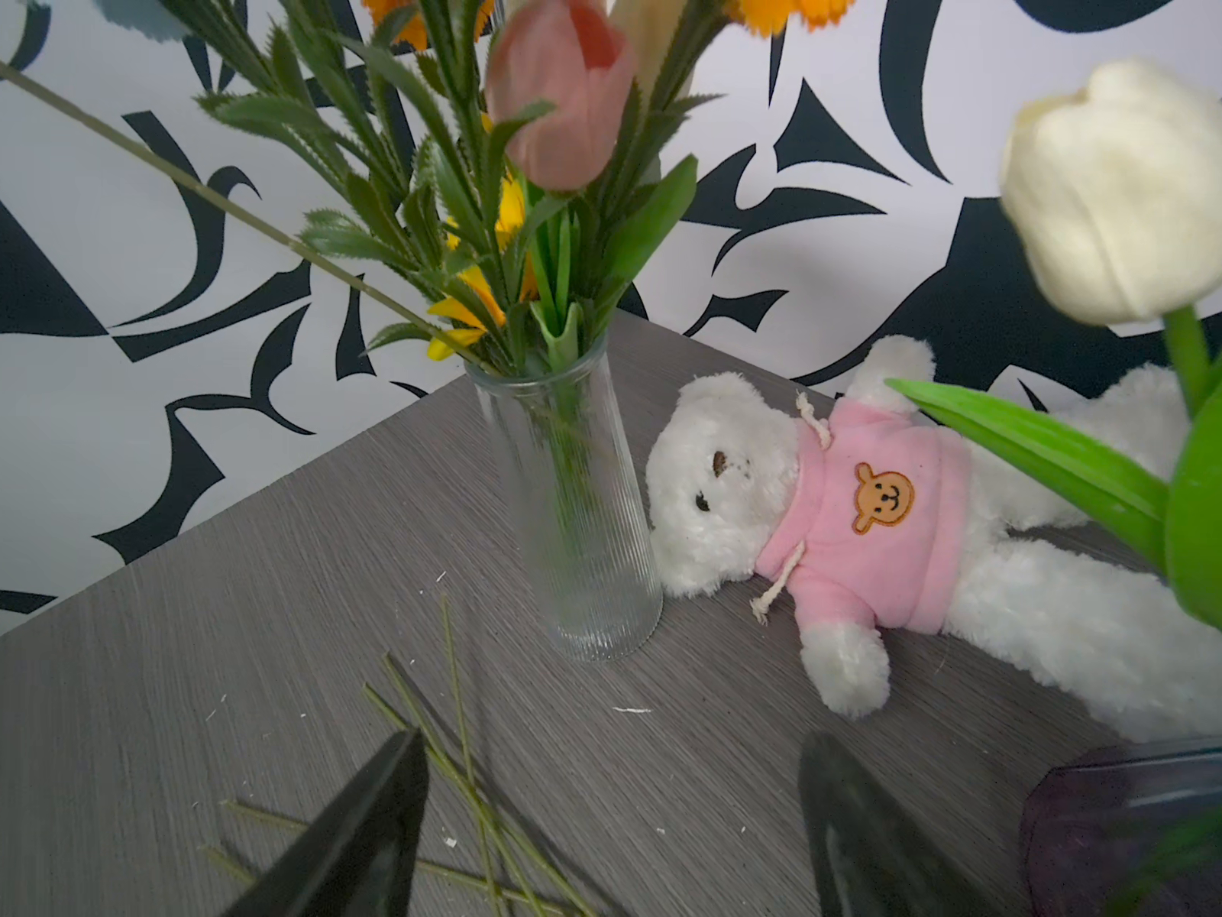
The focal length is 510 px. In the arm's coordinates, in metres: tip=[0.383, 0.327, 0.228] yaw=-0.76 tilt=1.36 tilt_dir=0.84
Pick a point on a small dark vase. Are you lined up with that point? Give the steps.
Small dark vase: pixel (1198, 795)
Spot straight below the gripper: below the image
Gap right in the image ≈ 0.162 m
Gap up in the image ≈ 0.023 m
Image right, in the arm's axes = (cos(yaw), sin(yaw)) = (cos(-0.76), sin(-0.76)) = (0.725, -0.689)
Image up, in the arm's axes = (-sin(yaw), cos(yaw)) = (0.689, 0.725)
Move = gap right × image right + gap up × image up = 0.162 × (0.725, -0.689) + 0.023 × (0.689, 0.725) = (0.133, -0.095) m
New position = tip + move = (0.383, 0.327) + (0.133, -0.095) = (0.516, 0.232) m
Distance to move = √(0.133² + (-0.095)²) = 0.163 m
Lined up (within 0.02 m)? 0.163 ≥ 0.02, so no
